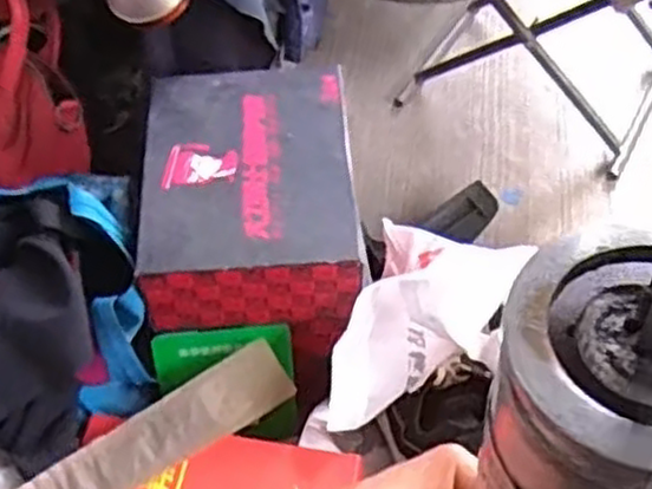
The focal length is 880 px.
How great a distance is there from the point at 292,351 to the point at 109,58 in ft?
1.78

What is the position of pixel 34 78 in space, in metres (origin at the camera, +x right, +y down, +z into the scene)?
(-0.285, -0.163, 0.854)

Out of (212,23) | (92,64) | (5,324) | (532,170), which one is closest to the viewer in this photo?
(5,324)

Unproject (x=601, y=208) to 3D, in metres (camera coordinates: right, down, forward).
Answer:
(0.288, -0.038, 0.937)

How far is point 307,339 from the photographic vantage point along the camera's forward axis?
72.0 cm

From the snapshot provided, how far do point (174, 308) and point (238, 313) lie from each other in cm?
4.9

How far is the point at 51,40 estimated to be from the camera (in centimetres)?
87.1

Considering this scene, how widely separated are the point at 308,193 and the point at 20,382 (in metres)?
0.25

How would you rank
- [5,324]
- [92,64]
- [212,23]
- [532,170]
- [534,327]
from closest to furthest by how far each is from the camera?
[534,327], [5,324], [212,23], [532,170], [92,64]

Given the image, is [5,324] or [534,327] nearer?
[534,327]

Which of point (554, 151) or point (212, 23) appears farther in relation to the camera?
point (554, 151)

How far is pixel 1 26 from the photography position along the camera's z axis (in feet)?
2.85

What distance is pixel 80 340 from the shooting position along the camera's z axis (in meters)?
0.65

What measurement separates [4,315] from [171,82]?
9.67 inches

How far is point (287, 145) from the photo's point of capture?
697 mm

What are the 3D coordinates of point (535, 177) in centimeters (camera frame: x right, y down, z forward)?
(21.9, -7.0, 93.4)

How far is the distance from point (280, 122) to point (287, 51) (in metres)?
0.24

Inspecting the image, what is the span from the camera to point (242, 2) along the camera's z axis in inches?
29.94

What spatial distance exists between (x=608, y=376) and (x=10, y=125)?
31.79 inches

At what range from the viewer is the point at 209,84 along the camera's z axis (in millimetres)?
754

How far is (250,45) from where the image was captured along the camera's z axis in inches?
33.29

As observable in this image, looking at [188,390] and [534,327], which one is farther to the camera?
[188,390]

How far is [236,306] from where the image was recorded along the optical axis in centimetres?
67.3
